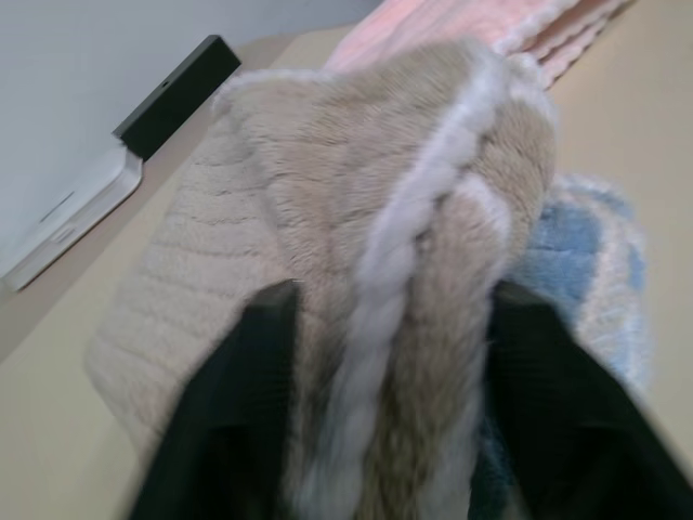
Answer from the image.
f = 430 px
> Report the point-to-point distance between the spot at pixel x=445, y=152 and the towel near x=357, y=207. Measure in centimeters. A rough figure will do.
2 cm.
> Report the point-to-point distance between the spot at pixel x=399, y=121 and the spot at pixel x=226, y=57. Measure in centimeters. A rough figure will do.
49 cm.
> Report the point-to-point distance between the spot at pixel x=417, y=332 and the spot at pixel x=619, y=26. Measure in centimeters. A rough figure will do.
20 cm.
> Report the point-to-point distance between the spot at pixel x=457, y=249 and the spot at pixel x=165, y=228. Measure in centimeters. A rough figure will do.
13 cm.
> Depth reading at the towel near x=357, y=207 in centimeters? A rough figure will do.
10 cm.
